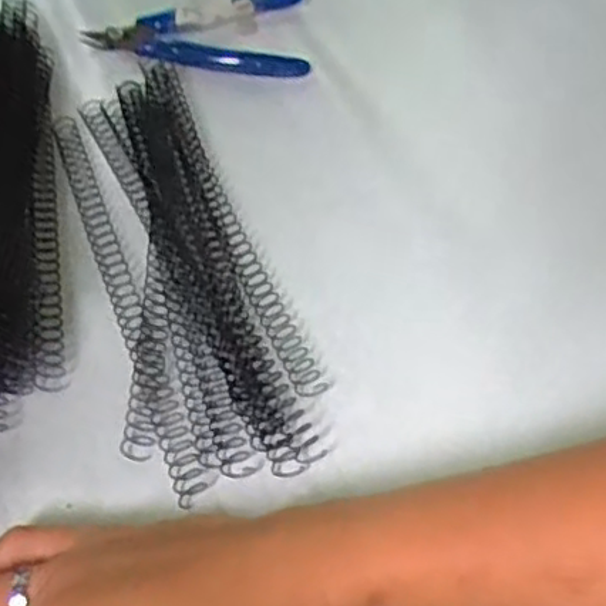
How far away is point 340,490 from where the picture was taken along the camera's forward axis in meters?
0.317

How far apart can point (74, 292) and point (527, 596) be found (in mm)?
218

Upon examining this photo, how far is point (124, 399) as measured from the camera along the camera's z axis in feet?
1.089

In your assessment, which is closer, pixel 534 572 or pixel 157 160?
pixel 534 572

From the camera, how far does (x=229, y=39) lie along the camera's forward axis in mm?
478

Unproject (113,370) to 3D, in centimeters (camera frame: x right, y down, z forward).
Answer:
(-7.6, 2.7, 34.0)

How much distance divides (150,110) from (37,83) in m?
0.060

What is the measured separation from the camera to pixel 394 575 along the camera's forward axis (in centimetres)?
25.2

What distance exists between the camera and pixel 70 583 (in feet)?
0.810

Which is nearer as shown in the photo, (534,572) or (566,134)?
(534,572)

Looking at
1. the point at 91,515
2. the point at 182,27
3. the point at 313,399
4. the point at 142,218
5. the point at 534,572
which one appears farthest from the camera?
the point at 182,27

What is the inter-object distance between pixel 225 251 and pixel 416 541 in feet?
0.556

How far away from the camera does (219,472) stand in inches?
12.45

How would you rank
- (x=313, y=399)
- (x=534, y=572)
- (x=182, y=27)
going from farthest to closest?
(x=182, y=27) > (x=313, y=399) > (x=534, y=572)

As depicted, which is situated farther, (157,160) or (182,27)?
(182,27)

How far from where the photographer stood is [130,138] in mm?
410

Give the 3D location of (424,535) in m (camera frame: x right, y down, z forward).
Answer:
(0.037, 0.070, 0.256)

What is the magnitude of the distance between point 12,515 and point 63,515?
0.018 m

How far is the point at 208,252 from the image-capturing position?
0.376 metres

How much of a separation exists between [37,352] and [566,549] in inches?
8.45

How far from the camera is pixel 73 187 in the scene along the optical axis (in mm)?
397

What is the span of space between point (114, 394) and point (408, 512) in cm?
13.2

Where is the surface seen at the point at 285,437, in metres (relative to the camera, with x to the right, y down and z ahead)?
(-0.007, 0.051, 0.323)
